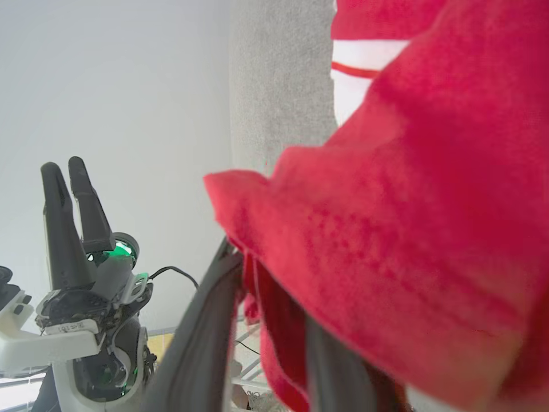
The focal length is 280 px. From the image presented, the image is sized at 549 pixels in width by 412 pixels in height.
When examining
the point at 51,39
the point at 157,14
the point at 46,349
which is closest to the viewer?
the point at 46,349

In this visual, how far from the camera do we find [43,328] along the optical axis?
0.566ft

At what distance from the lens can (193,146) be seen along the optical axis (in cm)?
64.0

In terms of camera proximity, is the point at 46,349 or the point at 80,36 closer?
the point at 46,349

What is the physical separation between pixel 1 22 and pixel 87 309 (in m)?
0.60

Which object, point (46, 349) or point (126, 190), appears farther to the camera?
point (126, 190)

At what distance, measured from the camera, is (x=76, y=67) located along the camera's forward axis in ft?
1.87

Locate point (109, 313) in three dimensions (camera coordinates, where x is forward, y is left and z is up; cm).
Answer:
(19.0, 11.6, -7.5)

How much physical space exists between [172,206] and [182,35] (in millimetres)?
414

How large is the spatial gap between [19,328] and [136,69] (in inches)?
25.42

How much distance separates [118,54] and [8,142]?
30.5 centimetres

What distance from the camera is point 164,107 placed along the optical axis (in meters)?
0.64

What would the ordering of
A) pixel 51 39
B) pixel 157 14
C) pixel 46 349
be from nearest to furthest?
1. pixel 46 349
2. pixel 51 39
3. pixel 157 14

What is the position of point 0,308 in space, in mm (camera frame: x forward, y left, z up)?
(193, 204, -77)

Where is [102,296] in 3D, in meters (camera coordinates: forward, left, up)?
(0.188, 0.120, -0.063)

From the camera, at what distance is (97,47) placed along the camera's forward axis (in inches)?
23.45

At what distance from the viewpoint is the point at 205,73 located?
2.082ft

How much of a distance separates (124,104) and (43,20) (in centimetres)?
20.7

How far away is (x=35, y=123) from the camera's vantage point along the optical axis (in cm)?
53.7

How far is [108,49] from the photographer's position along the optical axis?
617 millimetres

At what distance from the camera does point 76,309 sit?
0.18m

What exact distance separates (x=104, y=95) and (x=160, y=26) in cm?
22.9
